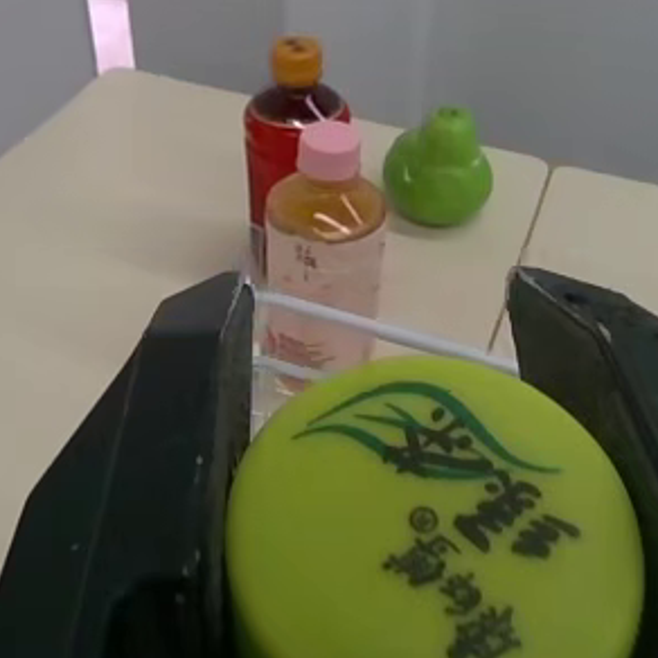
A gripper closing on the bottle cap at (327, 143) needs an opening of about 2.8 cm.
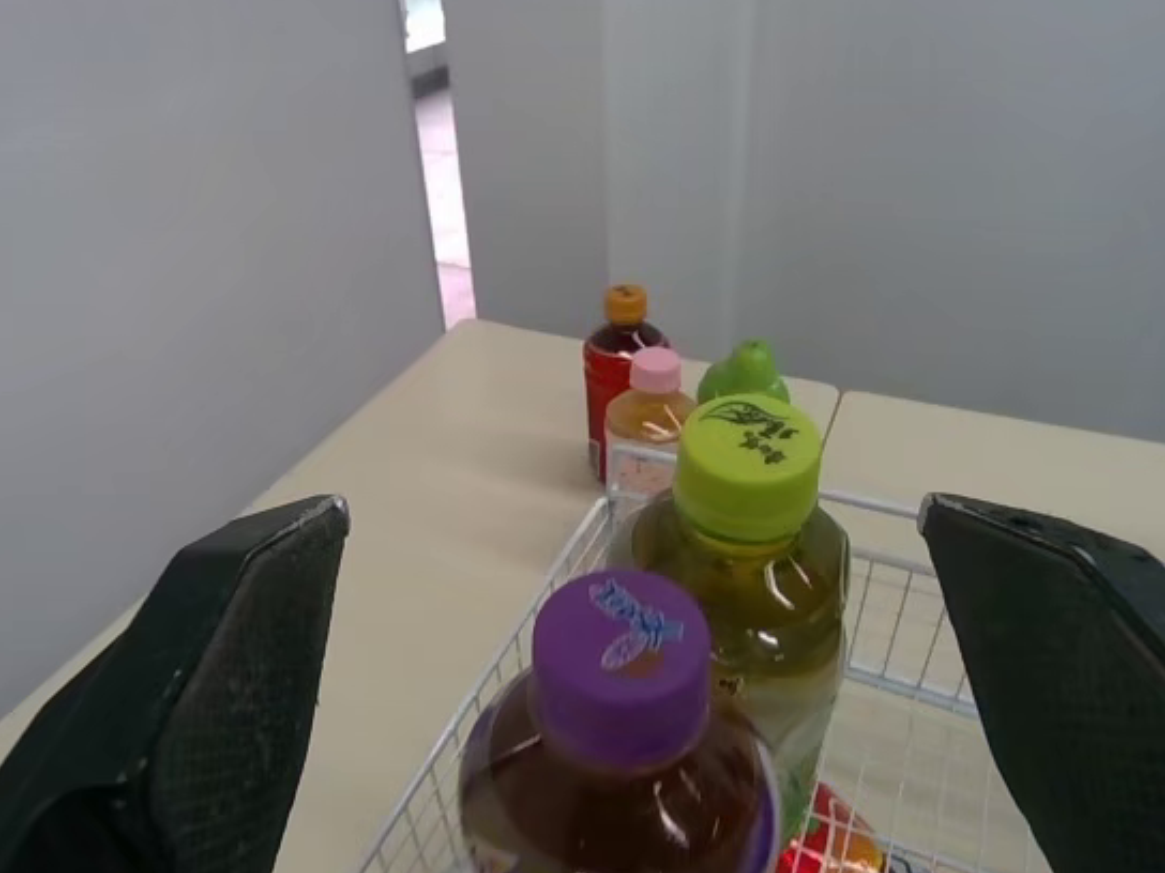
A gripper closing on the purple cap at (619, 636) needs an opening of about 2.9 cm.
